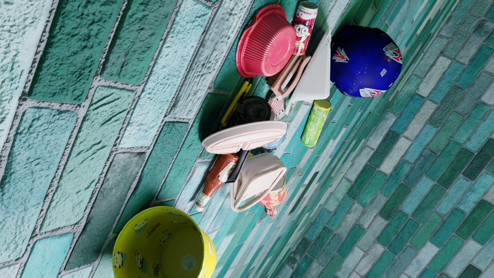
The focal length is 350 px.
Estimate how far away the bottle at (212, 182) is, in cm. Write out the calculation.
Edges: (233, 153), (197, 211)
Physical size ≈ 20.4 cm
Apparent size = √((233 - 197)² + (211 - 153)²) = 68 px
Depth = focal length × physical size / apparent size = 350 × 20.4 / 68 = 105.0 cm
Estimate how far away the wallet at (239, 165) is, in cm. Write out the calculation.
Edges: (243, 150), (229, 182)
Physical size ≈ 10.8 cm
Apparent size = √((243 - 229)² + (182 - 150)²) = 35 px
Depth = focal length × physical size / apparent size = 350 × 10.8 / 35 = 108.0 cm
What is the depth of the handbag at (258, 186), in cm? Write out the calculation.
Edges: (230, 206), (285, 166)
Physical size ≈ 23.3 cm
Apparent size = √((285 - 230)² + (206 - 166)²) = 68 px
Depth = focal length × physical size / apparent size = 350 × 23.3 / 68 = 119.9 cm
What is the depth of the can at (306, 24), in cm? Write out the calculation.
Edges: (309, 1), (293, 54)
Physical size ≈ 14.9 cm
Apparent size = √((309 - 293)² + (54 - 1)²) = 55 px
Depth = focal length × physical size / apparent size = 350 × 14.9 / 55 = 94.8 cm
